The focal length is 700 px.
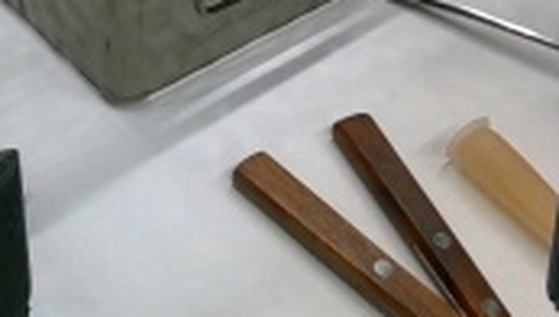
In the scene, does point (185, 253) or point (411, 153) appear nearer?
point (185, 253)

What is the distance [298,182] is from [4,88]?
11.8cm

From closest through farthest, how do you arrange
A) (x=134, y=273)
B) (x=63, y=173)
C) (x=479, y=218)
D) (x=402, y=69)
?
(x=134, y=273) → (x=63, y=173) → (x=479, y=218) → (x=402, y=69)

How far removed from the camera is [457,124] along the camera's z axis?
0.294 metres

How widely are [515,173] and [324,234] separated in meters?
0.078

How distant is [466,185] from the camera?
10.73 inches

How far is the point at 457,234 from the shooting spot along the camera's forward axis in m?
0.256

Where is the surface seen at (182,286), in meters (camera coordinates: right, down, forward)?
(-0.031, 0.040, 0.222)

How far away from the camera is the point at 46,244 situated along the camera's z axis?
22.2cm

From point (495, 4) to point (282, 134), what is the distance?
15.4cm

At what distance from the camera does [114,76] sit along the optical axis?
25.5cm

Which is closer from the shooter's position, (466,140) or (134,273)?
(134,273)

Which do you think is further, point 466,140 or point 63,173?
point 466,140

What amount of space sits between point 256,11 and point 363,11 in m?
0.069

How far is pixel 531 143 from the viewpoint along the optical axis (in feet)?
0.967

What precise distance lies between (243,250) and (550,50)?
0.194m

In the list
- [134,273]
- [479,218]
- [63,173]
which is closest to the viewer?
[134,273]

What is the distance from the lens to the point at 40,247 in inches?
8.70

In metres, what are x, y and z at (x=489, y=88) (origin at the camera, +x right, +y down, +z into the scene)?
(0.092, -0.031, 0.313)

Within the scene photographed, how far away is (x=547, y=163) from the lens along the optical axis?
11.37 inches

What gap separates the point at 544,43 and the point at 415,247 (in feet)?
0.483

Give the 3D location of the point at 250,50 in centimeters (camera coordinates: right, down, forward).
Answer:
(-1.3, -4.7, 30.2)

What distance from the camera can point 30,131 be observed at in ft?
0.823
